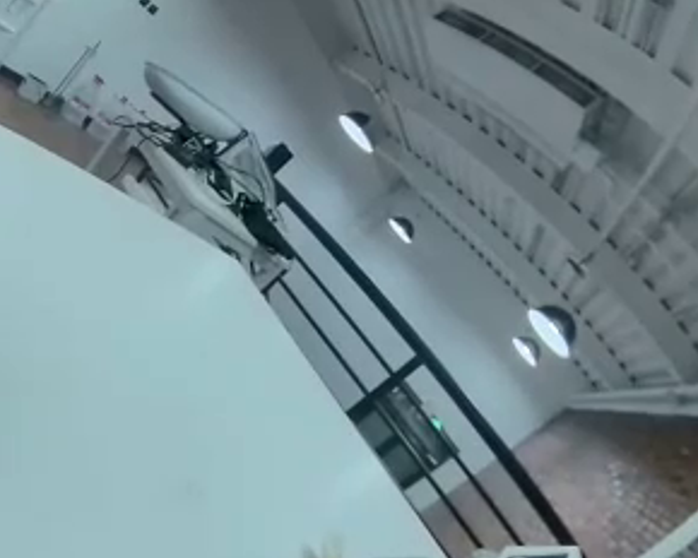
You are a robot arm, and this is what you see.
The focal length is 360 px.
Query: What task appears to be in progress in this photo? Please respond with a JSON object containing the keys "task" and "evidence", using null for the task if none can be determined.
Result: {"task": null, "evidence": "The view is tilted and no object is plainly being handled, so no task can be determined."}
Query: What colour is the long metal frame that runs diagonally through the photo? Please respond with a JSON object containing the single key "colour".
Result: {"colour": "black"}
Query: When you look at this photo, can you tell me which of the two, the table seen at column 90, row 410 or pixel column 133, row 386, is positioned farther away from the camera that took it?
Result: pixel column 133, row 386
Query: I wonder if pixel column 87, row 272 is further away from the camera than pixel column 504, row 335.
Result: no
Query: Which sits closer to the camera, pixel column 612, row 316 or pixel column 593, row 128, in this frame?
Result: pixel column 593, row 128
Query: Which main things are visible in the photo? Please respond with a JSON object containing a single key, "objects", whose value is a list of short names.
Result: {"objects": ["large pale flat surface", "hanging ceiling lamps", "dark metal frame", "white equipment with tangled cables", "ceiling beams", "brick wall"]}
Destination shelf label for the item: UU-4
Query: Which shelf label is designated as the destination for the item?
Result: The designated destination shelf label is UU-4.
